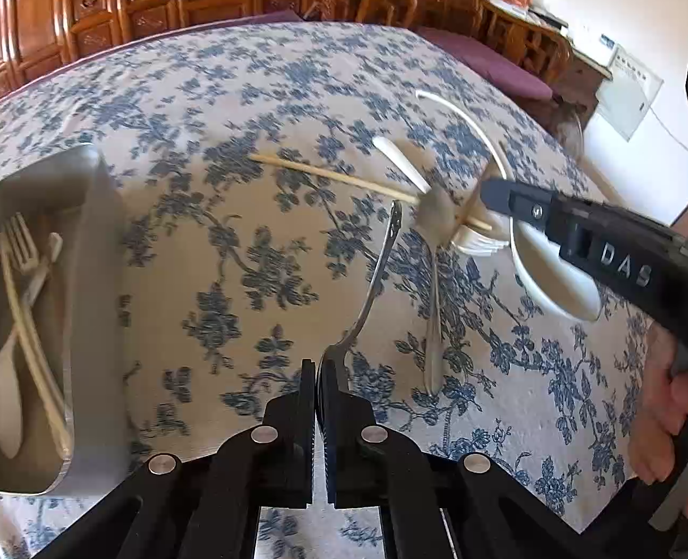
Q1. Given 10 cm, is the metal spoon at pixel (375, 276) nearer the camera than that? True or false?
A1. false

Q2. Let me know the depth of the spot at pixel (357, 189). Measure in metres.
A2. 0.232 m

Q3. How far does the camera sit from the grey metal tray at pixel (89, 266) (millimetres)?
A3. 122 mm

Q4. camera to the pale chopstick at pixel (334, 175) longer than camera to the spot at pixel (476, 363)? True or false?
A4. true

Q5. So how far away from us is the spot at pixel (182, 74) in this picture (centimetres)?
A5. 32.3 cm

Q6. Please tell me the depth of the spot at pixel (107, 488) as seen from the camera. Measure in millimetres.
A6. 93 mm

